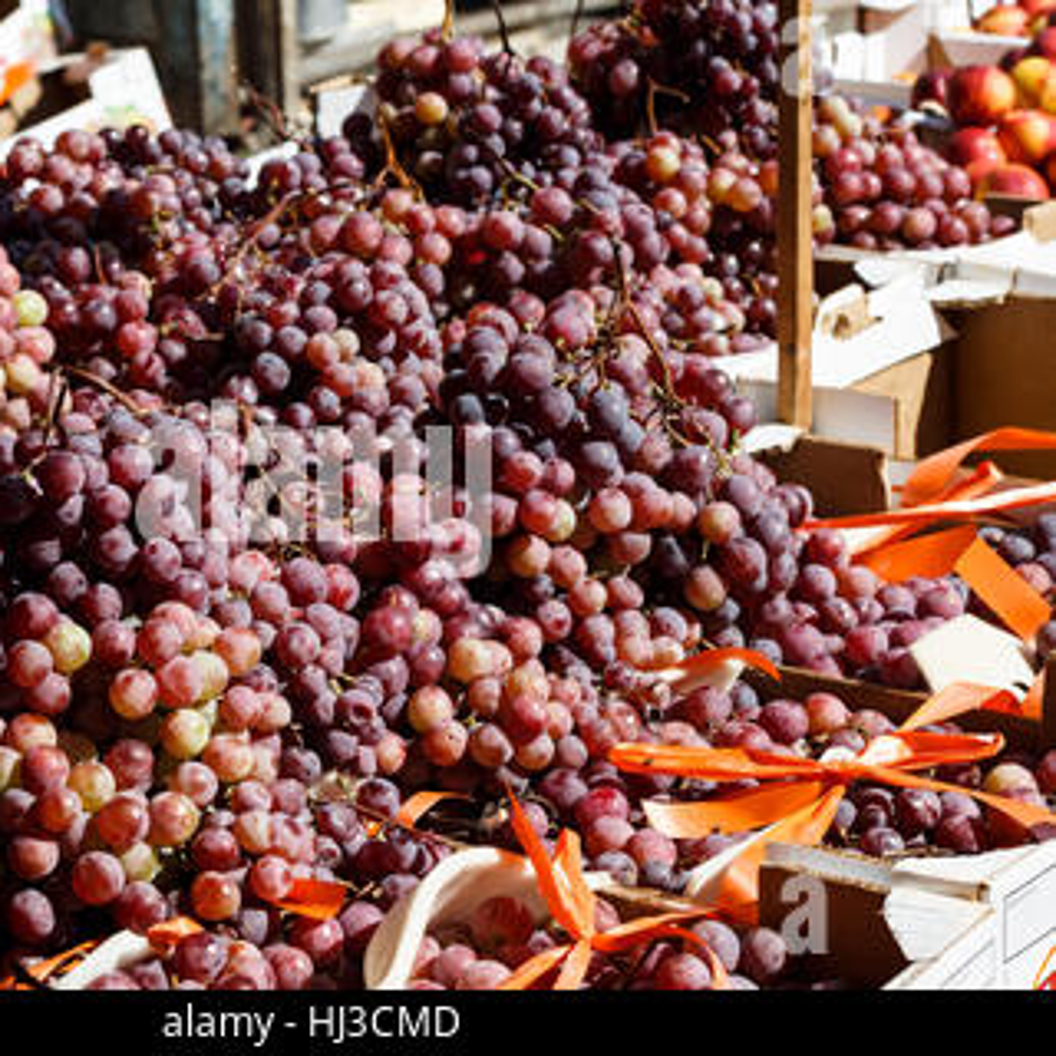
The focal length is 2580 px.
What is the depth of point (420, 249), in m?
1.331
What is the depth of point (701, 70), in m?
1.557
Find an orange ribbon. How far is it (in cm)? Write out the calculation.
Location: (585, 919)
Edge pixels: (509, 816), (727, 988)
Apparent size = sqrt((727 - 509)**2 + (988 - 816)**2) = 278 px
Real size ~ 10.7 cm
Depth = focal length * real size / apparent size = 2580 * 10.7 / 278 = 99.3 cm
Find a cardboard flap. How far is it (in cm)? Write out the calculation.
Location: (975, 658)
Edge pixels: (912, 648), (1034, 671)
Apparent size = sqrt((1034 - 912)**2 + (671 - 648)**2) = 124 px
Real size ~ 5.7 cm
Depth = focal length * real size / apparent size = 2580 * 5.7 / 124 = 118.6 cm
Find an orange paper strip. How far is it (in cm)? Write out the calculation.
Location: (952, 493)
Edge pixels: (853, 552), (1001, 473)
Apparent size = sqrt((1001 - 853)**2 + (552 - 473)**2) = 168 px
Real size ~ 8.5 cm
Depth = focal length * real size / apparent size = 2580 * 8.5 / 168 = 130.5 cm
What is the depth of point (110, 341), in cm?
129.7
